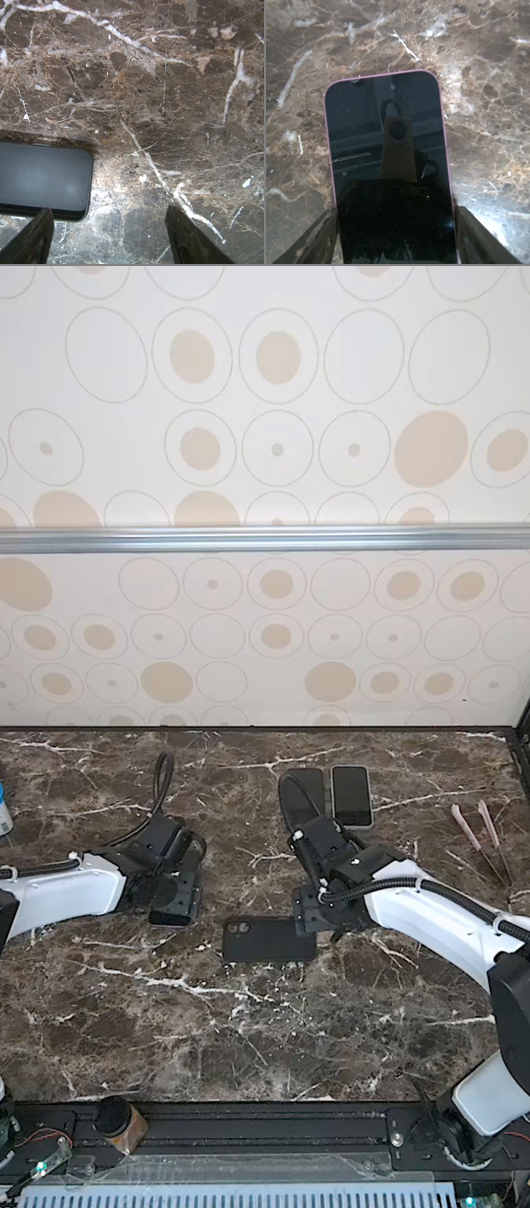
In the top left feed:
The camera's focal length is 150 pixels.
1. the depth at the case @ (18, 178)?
about 140 mm
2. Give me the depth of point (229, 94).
about 166 mm
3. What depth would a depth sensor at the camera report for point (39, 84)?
about 135 mm
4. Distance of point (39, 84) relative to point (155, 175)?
about 149 mm
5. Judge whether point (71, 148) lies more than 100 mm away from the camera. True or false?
true
